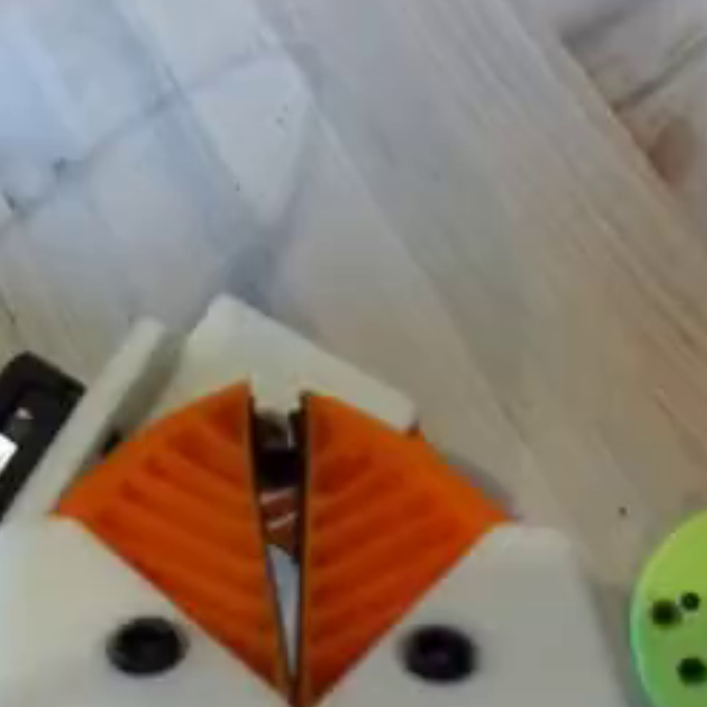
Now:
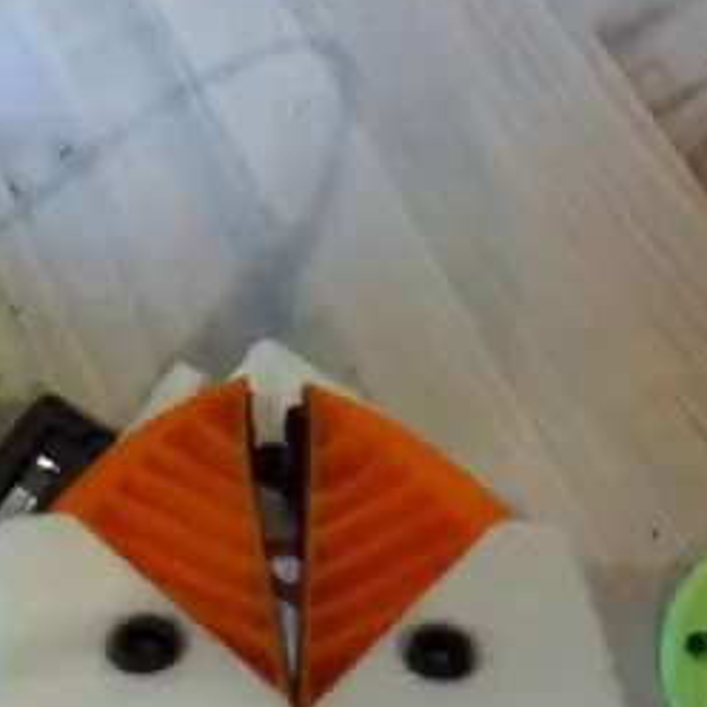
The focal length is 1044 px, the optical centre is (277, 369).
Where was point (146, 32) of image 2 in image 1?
[133, 48]
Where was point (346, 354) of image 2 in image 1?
[326, 346]
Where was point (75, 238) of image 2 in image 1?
[68, 243]
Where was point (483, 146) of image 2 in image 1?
[452, 145]
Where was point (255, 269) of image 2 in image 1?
[238, 268]
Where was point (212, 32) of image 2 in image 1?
[195, 46]
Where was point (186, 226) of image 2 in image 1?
[173, 229]
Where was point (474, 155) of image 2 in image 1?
[444, 154]
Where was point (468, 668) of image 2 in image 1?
on the gripper
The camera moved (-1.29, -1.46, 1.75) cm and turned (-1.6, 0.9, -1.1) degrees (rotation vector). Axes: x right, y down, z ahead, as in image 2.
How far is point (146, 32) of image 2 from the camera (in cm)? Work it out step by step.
In image 1: (133, 48)
Lens distortion: small
Corrected for the turn = (133, 48) rotated by (1.6, -0.9, 1.1) degrees = (121, 12)
Parallax in x = 121 − 146 = -25 px
Pixels from centre = 121 − 277 = -156 px
Depth = (focal length × move right − pixels from centre × move ahead) ÷ parallax = (1044 × (-1.29) − (-156) × 1.75) ÷ (-25) = (-1346.76 − (-273)) ÷ (-25) = -1073.76 ÷ (-25) = 43.0 cm
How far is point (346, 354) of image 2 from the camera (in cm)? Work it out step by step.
In image 1: (326, 346)
Lens distortion: small
Corrected for the turn = (326, 346) rotated by (1.6, -0.9, 1.1) degrees = (310, 318)
Parallax in x = 310 − 346 = -36 px
Pixels from centre = 310 − 277 = 33 px
Depth = (focal length × move right − pixels from centre × move ahead) ÷ parallax = (1044 × (-1.29) − 33 × 1.75) ÷ (-36) = (-1346.76 − 57.75) ÷ (-36) = -1404.51 ÷ (-36) = 39.0 cm
